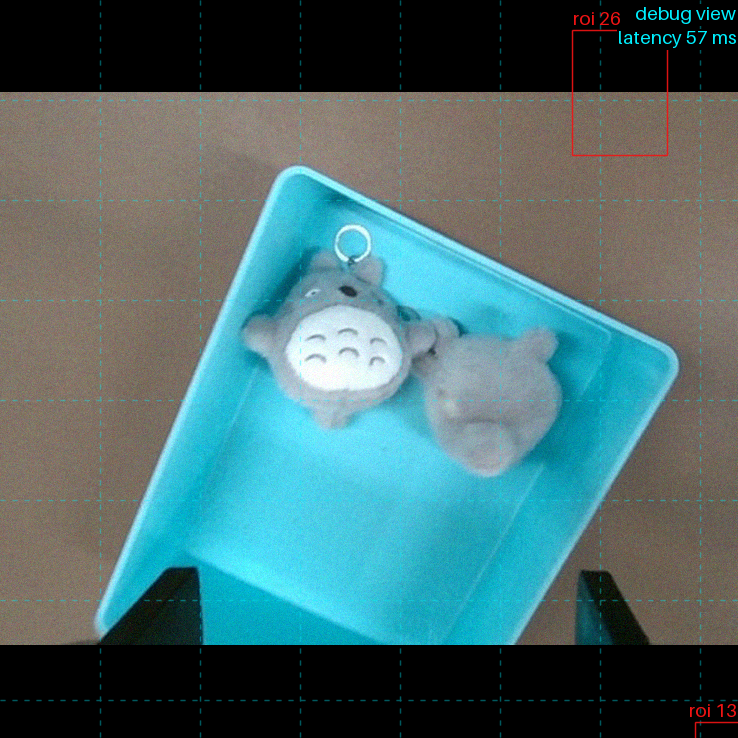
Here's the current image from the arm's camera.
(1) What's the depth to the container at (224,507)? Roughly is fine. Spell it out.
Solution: five hundred four millimetres
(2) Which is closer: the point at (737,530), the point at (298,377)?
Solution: the point at (298,377)
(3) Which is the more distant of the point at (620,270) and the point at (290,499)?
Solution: the point at (290,499)
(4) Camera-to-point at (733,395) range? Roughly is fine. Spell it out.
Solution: four hundred thirty-four millimetres
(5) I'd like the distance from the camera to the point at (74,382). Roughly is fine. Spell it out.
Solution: four hundred ninety-six millimetres
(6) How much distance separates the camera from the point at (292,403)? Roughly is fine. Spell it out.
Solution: four hundred seventy-seven millimetres
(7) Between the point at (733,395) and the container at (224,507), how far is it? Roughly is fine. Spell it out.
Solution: three hundred eighty-eight millimetres
